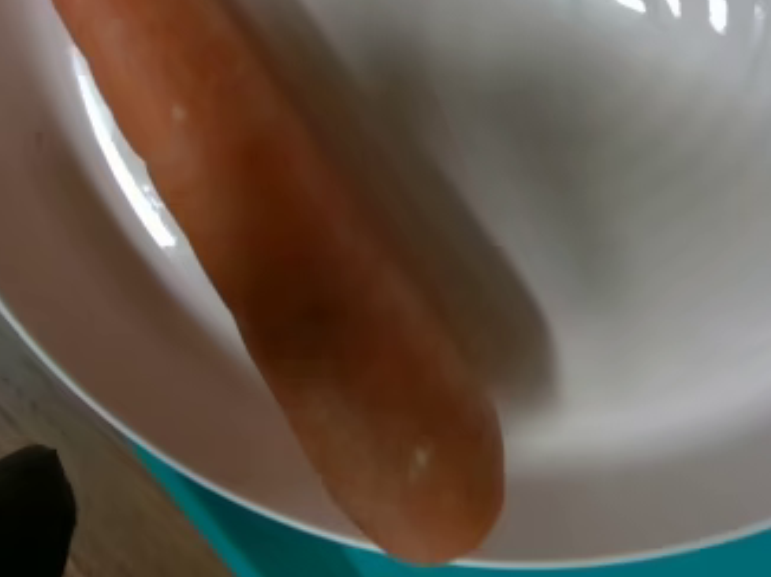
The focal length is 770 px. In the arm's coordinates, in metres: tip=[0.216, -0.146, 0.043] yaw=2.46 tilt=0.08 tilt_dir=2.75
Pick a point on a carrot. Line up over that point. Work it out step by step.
Carrot: pixel (348, 336)
Spot straight below the gripper: (421, 388)
Gap right in the image ≈ -0.011 m
Gap up in the image ≈ 0.009 m
Image right, in the arm's axes = (cos(yaw), sin(yaw)) = (cos(2.46), sin(2.46)) = (-0.777, 0.630)
Image up, in the arm's axes = (-sin(yaw), cos(yaw)) = (-0.630, -0.777)
Move = gap right · image right + gap up · image up = -0.011 · (-0.777, 0.630) + 0.009 · (-0.630, -0.777) = (0.003, -0.014) m
Goal = tip + move = (0.216, -0.146) + (0.003, -0.014) = (0.219, -0.160) m
Distance to move = √(0.003² + (-0.014)²) = 0.014 m
Lined up before moving (within 0.02 m)? 0.014 < 0.02, so yes
